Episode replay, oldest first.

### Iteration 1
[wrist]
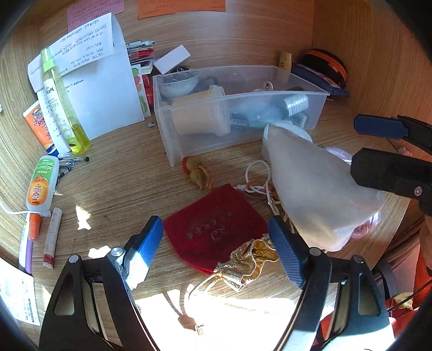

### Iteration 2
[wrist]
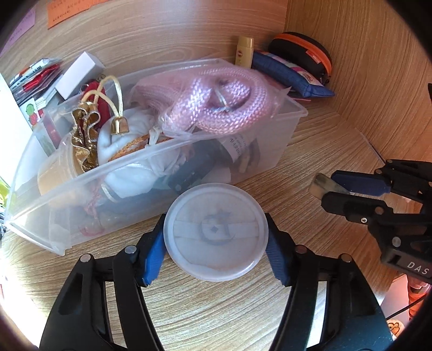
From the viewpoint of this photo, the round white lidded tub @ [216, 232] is 9.5 centimeters away.
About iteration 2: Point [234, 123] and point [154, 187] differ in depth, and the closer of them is point [234, 123].
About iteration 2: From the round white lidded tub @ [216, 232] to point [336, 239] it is 12.6 centimeters.
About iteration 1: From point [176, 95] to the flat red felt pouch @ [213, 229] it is 27.8 centimeters.
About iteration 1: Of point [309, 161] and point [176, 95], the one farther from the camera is point [176, 95].
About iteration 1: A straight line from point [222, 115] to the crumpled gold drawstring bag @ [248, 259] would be 14.4 centimeters long.
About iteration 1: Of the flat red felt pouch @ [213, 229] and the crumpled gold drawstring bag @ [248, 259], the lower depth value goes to the crumpled gold drawstring bag.
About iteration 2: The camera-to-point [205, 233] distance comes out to 9.3 centimeters.
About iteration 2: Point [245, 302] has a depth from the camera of 9.5 centimeters.
